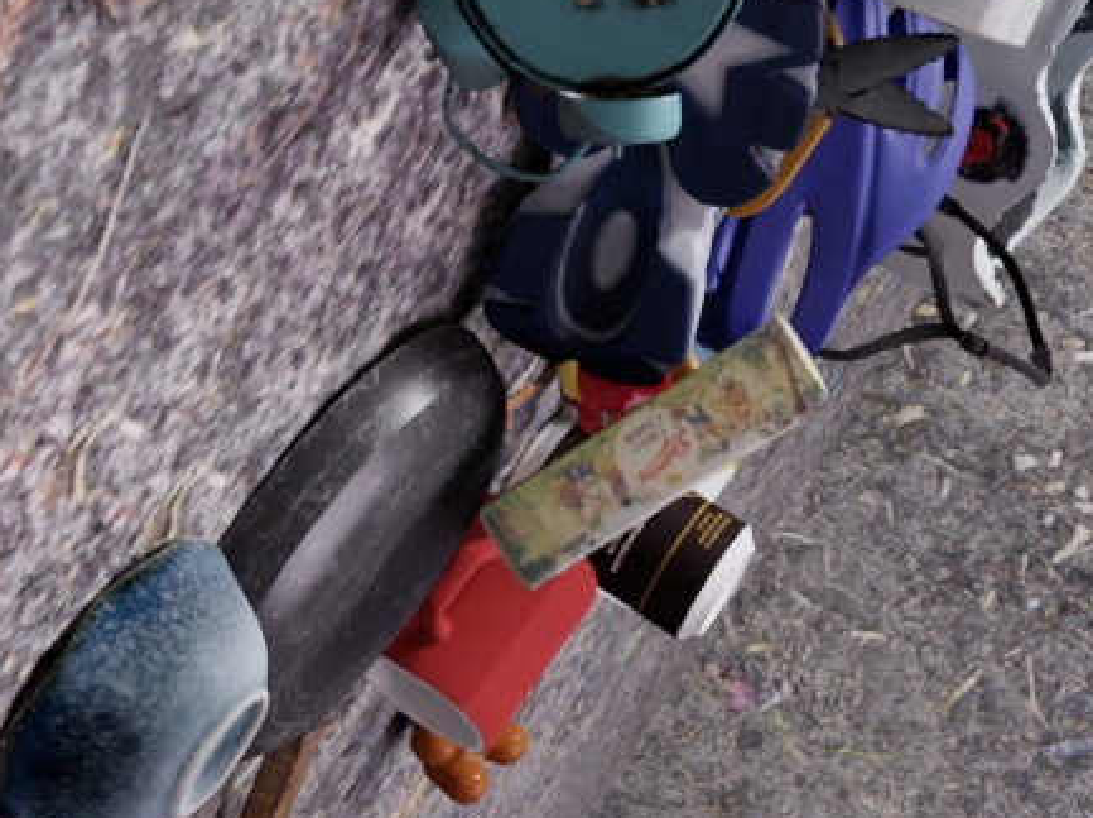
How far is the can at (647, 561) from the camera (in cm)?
125.3
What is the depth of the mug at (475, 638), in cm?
113.0
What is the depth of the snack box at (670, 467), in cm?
98.7
